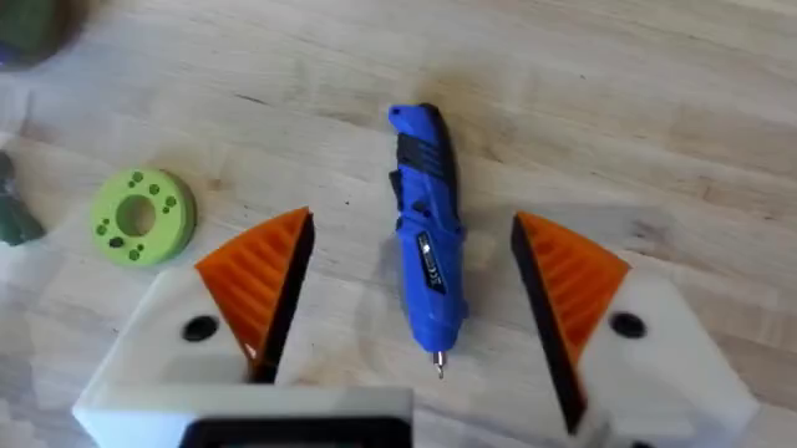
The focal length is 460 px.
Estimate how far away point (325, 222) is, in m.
0.409
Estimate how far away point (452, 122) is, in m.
0.404
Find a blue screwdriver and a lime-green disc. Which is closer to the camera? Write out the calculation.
Blue screwdriver: at (430, 230), depth: about 36.0 cm
Lime-green disc: at (142, 205), depth: about 41.9 cm
Comparison: 36.0 < 41.9
Closer to the camera: blue screwdriver
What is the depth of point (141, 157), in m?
0.426
